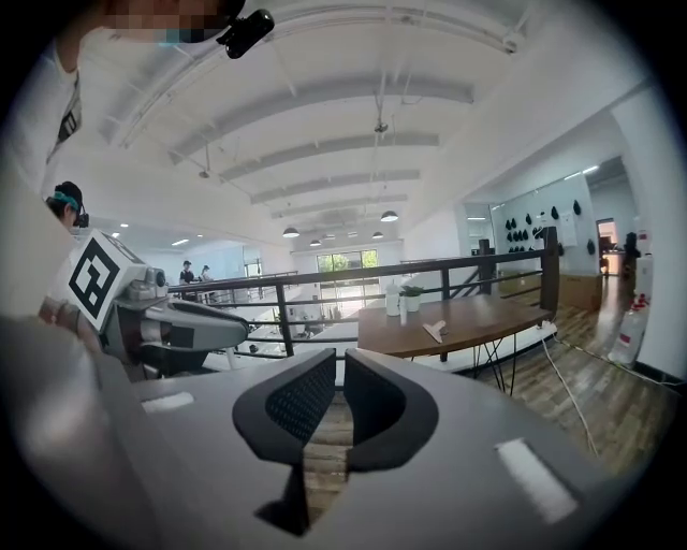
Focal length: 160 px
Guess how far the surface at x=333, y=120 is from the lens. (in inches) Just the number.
92.4

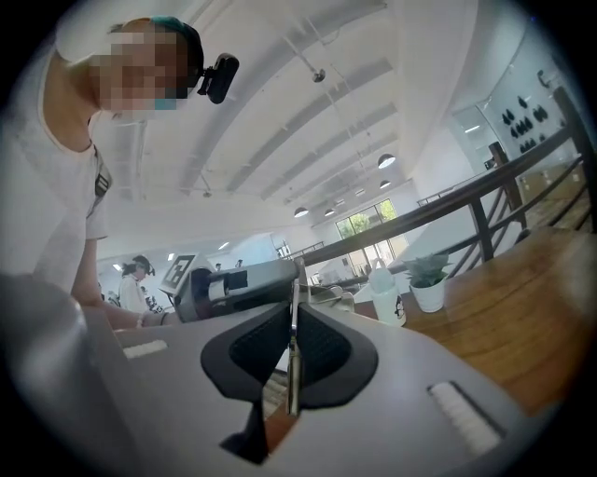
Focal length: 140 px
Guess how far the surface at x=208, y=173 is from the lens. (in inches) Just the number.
121.8

